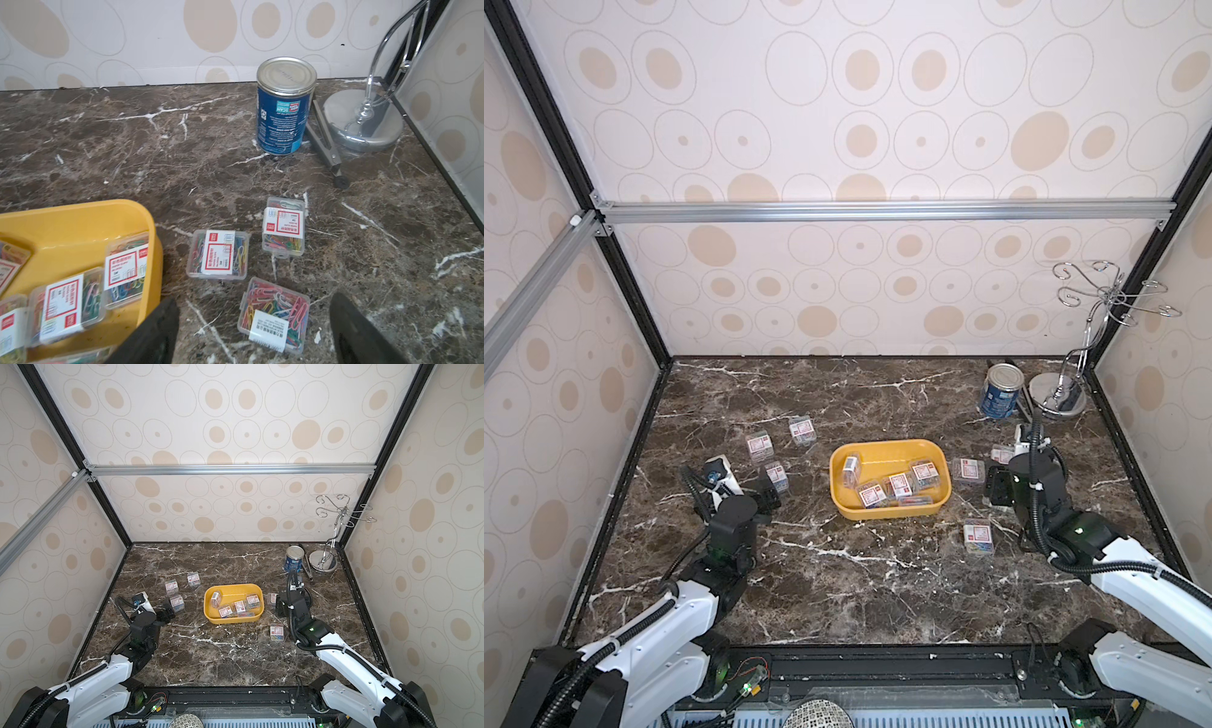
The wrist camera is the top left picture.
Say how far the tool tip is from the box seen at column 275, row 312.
5.6 inches in a straight line.

